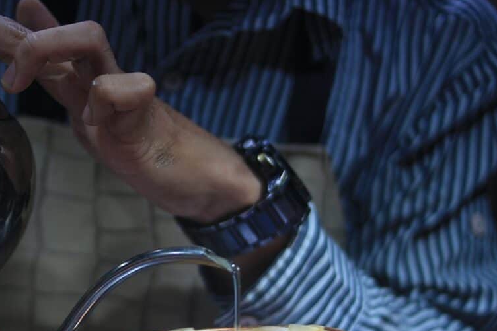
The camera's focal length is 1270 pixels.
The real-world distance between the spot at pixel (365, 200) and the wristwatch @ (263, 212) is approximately 234 mm.
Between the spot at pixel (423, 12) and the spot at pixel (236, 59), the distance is 149 mm.
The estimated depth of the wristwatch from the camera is 801 mm.
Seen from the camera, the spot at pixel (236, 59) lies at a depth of 996 mm.
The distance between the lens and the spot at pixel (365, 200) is 1012 mm.
